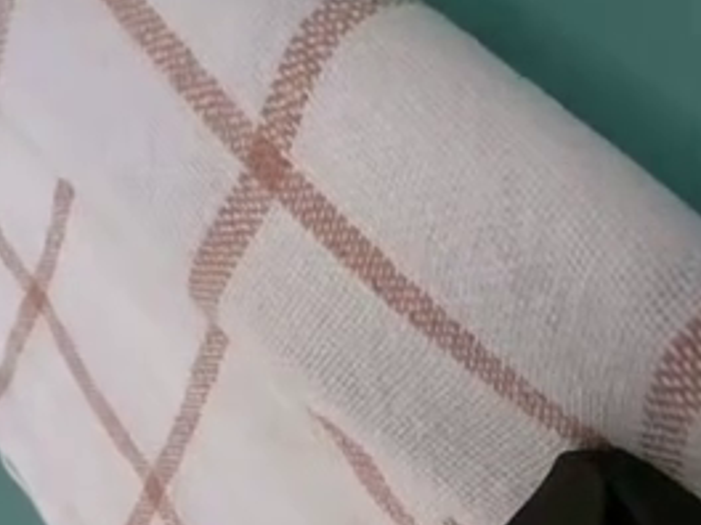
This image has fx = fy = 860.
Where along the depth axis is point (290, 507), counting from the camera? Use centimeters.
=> 14.5 cm.
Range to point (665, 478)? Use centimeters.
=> 9.0 cm.
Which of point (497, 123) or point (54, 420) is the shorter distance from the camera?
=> Point (497, 123).
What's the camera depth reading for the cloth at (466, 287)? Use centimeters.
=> 10.9 cm.
